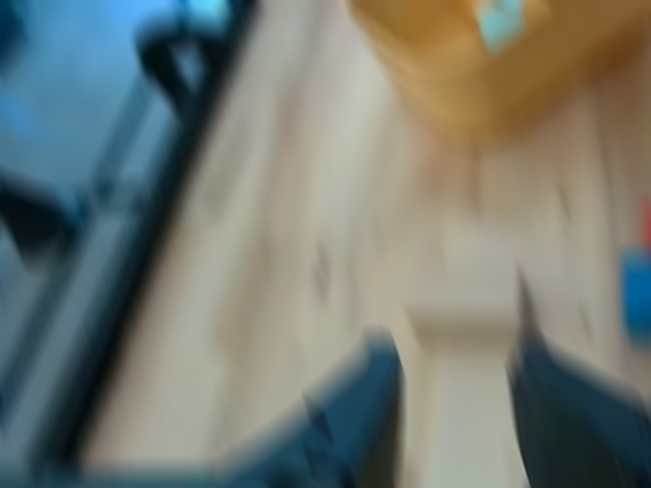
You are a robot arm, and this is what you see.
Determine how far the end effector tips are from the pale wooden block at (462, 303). The pale wooden block at (462, 303) is 166 millimetres away.
